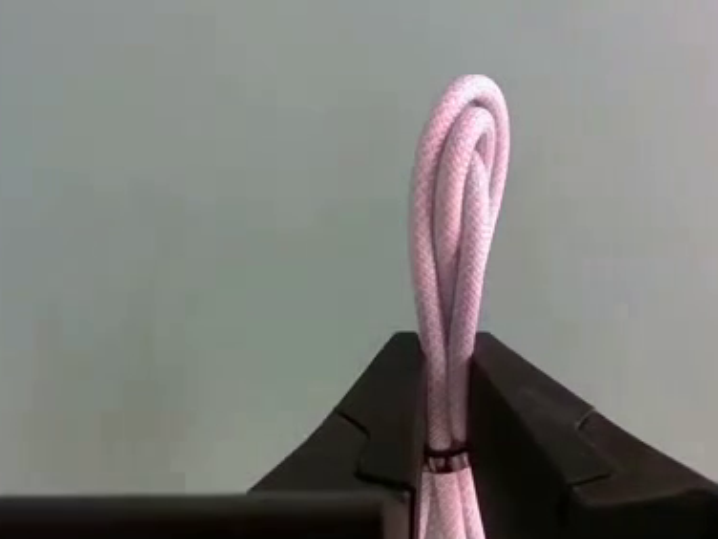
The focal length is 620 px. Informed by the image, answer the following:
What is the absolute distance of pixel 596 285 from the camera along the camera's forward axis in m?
0.165

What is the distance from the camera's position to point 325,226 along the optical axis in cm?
16.0

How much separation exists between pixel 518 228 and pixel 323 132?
57 millimetres

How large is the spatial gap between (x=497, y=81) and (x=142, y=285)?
0.105 metres

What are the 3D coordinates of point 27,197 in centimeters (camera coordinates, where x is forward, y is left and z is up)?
(15.5, 8.0, 1.7)

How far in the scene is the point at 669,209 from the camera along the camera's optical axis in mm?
166

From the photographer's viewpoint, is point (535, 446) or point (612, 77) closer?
point (535, 446)

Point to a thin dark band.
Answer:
(443, 457)

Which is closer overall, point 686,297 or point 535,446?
point 535,446

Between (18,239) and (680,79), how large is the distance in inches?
7.01

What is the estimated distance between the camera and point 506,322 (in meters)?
0.163

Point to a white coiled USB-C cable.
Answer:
(461, 171)

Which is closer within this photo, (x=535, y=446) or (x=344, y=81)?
(x=535, y=446)

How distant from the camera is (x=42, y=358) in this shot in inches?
6.12

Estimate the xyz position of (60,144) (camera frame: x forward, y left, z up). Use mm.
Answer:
(155, 72, 31)

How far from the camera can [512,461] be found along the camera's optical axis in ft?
0.241

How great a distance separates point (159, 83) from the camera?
15.6 centimetres

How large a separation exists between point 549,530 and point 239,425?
109 mm

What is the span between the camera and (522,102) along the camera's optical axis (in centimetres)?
16.3
